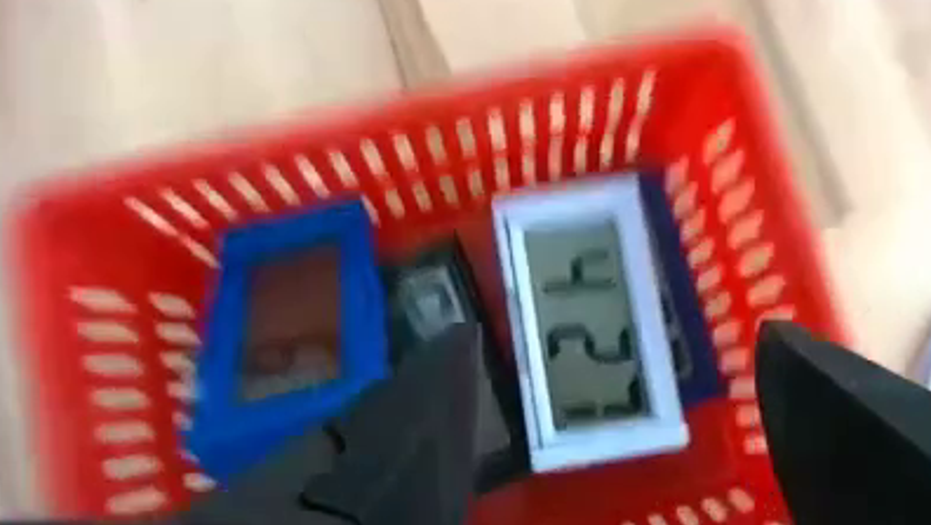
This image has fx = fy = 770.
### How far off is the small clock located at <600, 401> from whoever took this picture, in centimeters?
Approx. 17.4 centimeters.

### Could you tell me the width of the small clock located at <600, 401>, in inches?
Approx. 1.3 inches.

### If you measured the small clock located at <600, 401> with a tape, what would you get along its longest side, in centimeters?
Approx. 6.3 centimeters.

